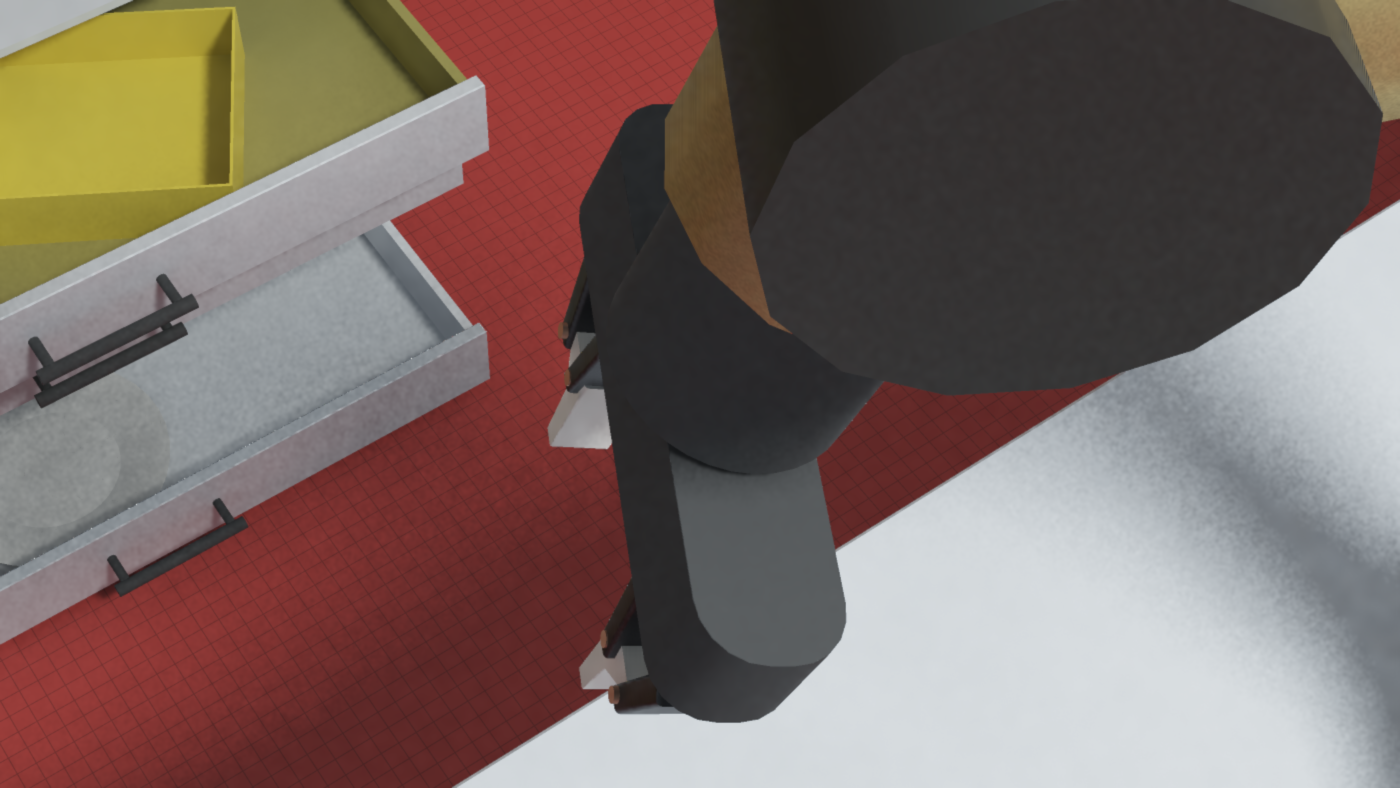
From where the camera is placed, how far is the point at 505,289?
6.263 feet

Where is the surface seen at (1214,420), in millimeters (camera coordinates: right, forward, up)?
(252, 1020, -13)

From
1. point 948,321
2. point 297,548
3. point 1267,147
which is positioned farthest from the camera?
point 297,548

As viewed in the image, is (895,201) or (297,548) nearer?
(895,201)

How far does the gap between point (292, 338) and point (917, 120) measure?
5.190 feet

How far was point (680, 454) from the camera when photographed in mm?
472

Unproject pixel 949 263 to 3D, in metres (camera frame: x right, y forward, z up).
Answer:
(0.043, 0.357, 0.022)

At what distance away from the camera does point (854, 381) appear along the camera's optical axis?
44.4 cm

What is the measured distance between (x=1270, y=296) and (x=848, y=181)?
0.09m

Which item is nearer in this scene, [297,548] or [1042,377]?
[1042,377]

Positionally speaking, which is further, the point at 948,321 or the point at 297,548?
the point at 297,548

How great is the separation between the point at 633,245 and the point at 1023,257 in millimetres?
159

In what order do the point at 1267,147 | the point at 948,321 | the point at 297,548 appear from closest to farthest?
the point at 1267,147
the point at 948,321
the point at 297,548

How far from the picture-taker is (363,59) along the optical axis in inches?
63.01

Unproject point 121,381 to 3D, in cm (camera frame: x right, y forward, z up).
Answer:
(-50.1, 180.4, 1.1)

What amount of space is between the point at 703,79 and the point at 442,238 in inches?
61.09

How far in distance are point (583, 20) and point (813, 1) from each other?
1.80 metres

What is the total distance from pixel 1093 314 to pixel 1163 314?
0.53 inches

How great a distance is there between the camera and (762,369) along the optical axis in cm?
43.8

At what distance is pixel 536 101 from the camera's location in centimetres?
203.8

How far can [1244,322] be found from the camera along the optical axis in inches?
41.52

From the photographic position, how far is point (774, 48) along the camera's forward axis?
13.32 inches

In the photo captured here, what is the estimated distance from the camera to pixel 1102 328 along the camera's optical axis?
1.242ft
